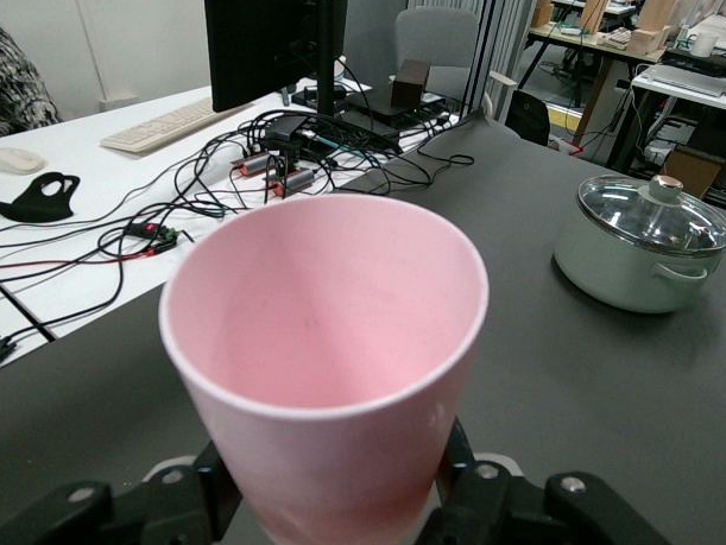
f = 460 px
Tell me how far into the scene the cup at (x=328, y=365) sits, measured from the camera. Answer in a sentence.
Answer: From the viewpoint of this photo, the cup at (x=328, y=365) is 160 mm away.
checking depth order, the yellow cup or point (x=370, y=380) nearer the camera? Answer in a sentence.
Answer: I don't see the yellow cup anywhere in the frame.
Is the pot more in the foreground than point (x=706, y=492)?
Answer: no
